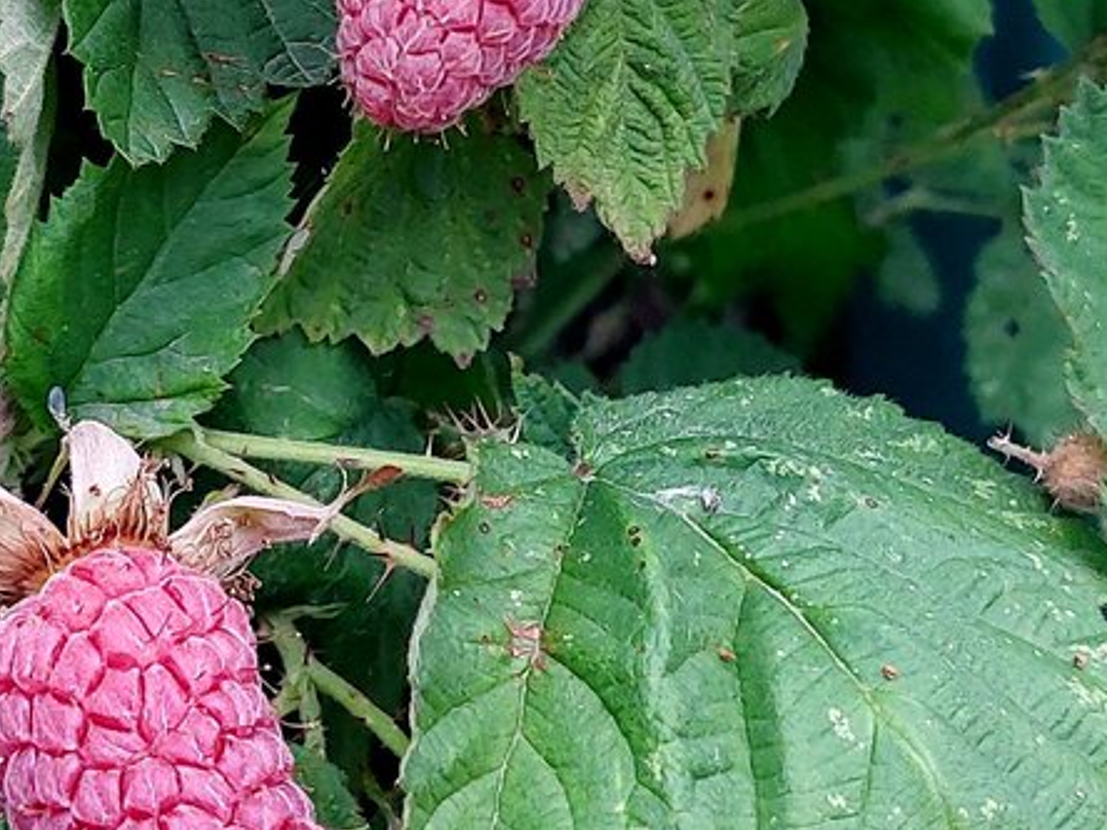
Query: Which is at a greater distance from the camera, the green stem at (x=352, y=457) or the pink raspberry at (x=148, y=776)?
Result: The green stem is deeper.
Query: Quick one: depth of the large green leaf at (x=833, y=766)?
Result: 23.5 centimeters.
